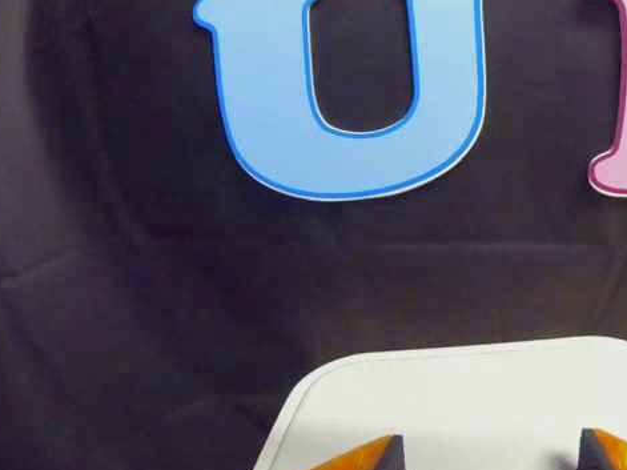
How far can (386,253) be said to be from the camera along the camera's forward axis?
0.48 meters

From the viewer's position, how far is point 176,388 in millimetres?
680

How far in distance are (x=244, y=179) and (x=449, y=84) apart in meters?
0.25

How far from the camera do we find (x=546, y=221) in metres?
0.40

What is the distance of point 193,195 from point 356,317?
271 mm

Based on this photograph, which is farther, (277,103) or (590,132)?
(277,103)

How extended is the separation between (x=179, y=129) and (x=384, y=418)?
1.407 feet

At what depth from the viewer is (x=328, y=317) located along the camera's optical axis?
0.55m

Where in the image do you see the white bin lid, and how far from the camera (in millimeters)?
[491,402], 188 millimeters

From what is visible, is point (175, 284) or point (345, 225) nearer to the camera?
point (345, 225)

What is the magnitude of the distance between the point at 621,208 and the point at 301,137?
1.165ft

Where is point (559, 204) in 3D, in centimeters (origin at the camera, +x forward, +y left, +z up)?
(39.1, -25.4, 4.1)

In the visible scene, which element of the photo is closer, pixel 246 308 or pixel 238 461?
pixel 246 308

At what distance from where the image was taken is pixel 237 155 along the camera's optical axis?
0.47m

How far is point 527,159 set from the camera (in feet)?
1.25

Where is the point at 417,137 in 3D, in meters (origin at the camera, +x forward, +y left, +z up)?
(0.403, -0.097, 0.110)

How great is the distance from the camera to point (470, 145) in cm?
39.0

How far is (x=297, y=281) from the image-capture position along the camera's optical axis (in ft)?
1.76
